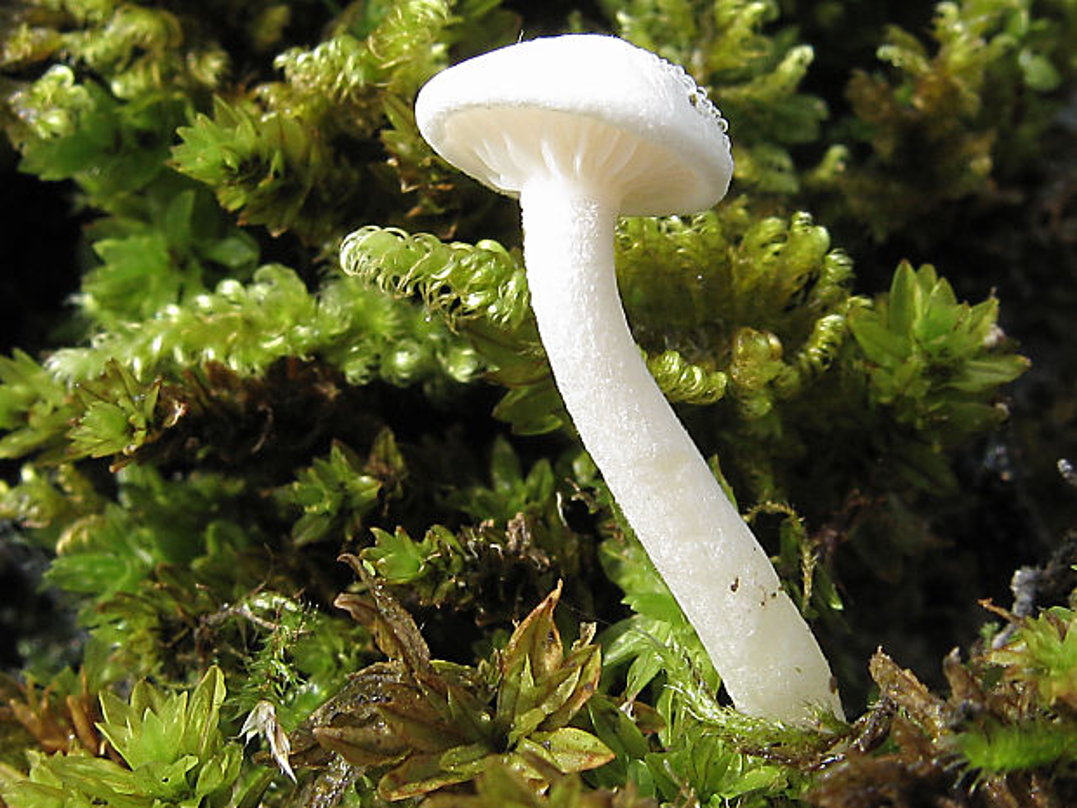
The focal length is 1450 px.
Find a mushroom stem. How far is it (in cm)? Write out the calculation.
Pixel: (660, 464)
Edge pixels: (525, 188), (791, 720)
Size in the image = √((791 − 525)² + (720 − 188)²) = 595 px
Actual size ≈ 2.1 cm
Depth = focal length × actual size / size in the image = 1450 × 2.1 / 595 = 5.1 cm
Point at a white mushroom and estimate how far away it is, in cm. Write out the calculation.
Pixel: (619, 410)
Edge pixels: (535, 40), (775, 718)
Size in the image = √((775 − 535)² + (718 − 40)²) = 719 px
Actual size ≈ 2.5 cm
Depth = focal length × actual size / size in the image = 1450 × 2.5 / 719 = 5.0 cm
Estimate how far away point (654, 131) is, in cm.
4.7
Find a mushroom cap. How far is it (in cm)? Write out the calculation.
Pixel: (582, 122)
Edge pixels: (419, 94), (728, 150)
Size in the image = √((728 − 419)² + (150 − 94)²) = 314 px
Actual size ≈ 1.1 cm
Depth = focal length × actual size / size in the image = 1450 × 1.1 / 314 = 5.1 cm
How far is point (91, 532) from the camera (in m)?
0.063
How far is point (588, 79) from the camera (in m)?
0.047
